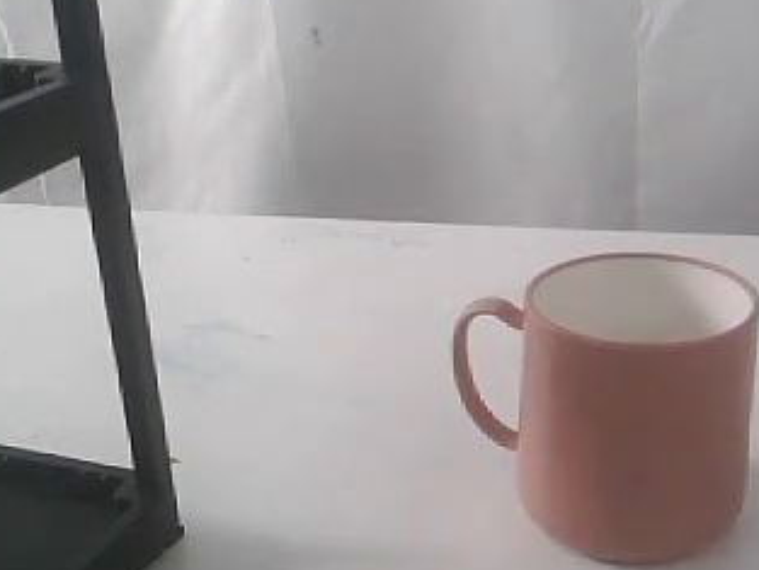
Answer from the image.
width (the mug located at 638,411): 11.2 centimetres
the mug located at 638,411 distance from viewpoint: 39.9 centimetres
